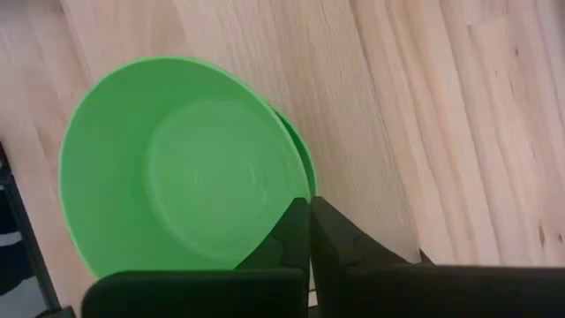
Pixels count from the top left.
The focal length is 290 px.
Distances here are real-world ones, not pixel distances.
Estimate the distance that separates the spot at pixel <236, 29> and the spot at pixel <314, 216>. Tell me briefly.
roughly 16.7 centimetres
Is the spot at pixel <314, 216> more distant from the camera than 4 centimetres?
Yes.
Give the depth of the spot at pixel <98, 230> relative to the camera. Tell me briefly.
I'd say 14.0 centimetres.
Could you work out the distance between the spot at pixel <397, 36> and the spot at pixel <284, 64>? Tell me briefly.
roughly 20.3 centimetres
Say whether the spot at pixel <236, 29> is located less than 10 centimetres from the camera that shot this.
No.
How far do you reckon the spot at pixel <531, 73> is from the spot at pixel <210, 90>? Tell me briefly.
~38.0 centimetres
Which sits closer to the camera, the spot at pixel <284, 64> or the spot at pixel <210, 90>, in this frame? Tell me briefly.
The spot at pixel <210, 90>, I think.
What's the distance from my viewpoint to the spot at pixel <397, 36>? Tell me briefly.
The camera is 33.3 centimetres from the spot at pixel <397, 36>.
